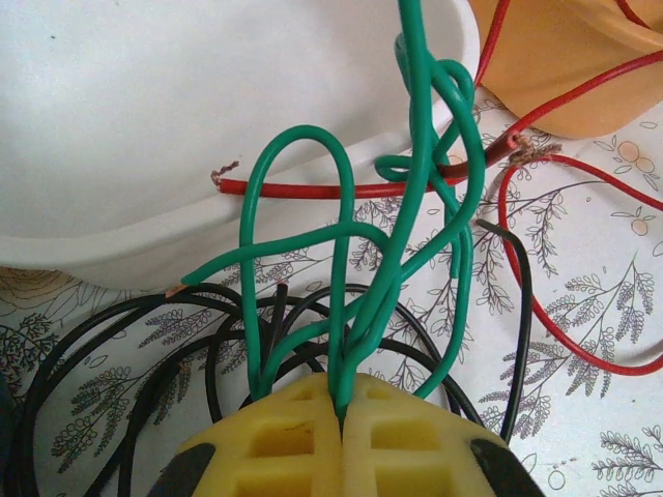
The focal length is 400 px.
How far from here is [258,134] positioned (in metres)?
0.173

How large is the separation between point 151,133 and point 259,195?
103mm

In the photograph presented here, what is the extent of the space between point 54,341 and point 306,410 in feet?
0.355

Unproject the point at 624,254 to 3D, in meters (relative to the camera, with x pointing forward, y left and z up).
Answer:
(0.176, -0.127, -0.002)

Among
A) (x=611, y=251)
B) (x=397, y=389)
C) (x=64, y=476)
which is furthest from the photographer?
(x=611, y=251)

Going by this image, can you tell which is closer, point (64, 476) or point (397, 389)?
point (397, 389)

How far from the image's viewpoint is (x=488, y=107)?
19.8cm

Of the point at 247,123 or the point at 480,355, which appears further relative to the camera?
the point at 247,123

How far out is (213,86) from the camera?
0.589 feet

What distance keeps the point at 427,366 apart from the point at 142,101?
159 millimetres

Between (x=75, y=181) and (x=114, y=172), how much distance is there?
0.015m

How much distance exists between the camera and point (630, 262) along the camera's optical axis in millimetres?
174

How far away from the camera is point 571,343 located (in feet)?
0.504

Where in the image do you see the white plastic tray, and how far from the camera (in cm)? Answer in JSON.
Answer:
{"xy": [155, 124], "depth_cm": 16.9}

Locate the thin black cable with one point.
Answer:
[80, 355]

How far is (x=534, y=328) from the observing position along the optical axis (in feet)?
0.517

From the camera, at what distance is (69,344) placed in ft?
0.440

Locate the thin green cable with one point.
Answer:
(352, 259)

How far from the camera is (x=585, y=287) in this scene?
167 mm

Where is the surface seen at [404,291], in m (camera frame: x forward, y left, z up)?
(0.157, -0.027, -0.016)
